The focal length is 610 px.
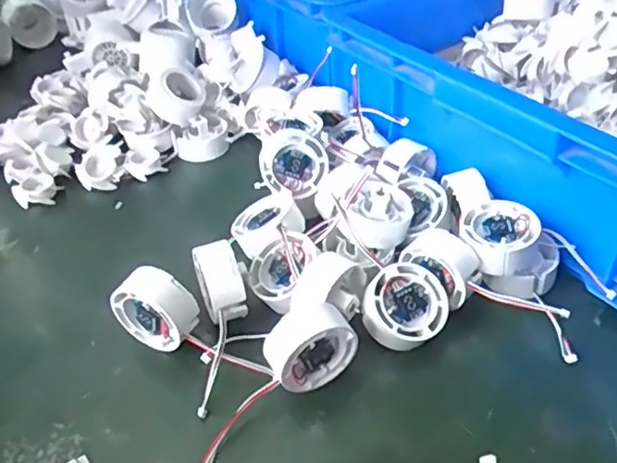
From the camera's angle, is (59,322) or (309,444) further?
(59,322)

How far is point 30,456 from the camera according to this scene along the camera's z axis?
1.179 feet

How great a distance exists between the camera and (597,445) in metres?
0.351

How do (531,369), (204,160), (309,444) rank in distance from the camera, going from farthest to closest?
1. (204,160)
2. (531,369)
3. (309,444)

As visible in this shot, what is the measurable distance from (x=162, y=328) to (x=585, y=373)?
0.274 meters

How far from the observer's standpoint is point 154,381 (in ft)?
1.303

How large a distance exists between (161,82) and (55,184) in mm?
136

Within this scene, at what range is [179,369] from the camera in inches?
15.93

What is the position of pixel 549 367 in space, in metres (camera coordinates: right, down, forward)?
(0.156, 0.088, 0.392)

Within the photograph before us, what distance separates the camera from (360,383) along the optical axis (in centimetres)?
39.0

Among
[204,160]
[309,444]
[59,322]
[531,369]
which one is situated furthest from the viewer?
[204,160]

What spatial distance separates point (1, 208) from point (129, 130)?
0.439ft

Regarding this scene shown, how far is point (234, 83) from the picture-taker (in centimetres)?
62.8

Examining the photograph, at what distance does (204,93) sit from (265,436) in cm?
35.9

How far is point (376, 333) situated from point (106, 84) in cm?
40.5

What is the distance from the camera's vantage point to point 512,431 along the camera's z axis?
360 millimetres

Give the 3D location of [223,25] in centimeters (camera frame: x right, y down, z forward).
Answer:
(-9.6, -23.2, 69.0)

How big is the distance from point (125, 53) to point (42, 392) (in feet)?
1.351

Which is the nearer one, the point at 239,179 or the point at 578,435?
the point at 578,435

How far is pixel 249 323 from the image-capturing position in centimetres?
43.1

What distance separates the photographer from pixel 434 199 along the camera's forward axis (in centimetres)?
47.5

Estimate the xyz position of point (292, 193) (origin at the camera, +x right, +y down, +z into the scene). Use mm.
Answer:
(-13, -31, 500)

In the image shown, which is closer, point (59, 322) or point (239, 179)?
point (59, 322)
